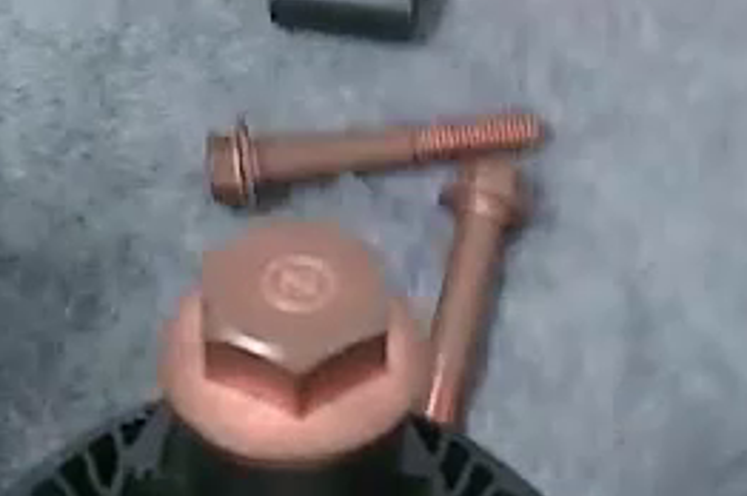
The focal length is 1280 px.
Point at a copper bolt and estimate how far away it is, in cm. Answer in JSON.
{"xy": [246, 161], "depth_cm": 27.6}
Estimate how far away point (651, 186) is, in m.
0.289
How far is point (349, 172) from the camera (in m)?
0.286
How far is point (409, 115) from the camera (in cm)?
30.1
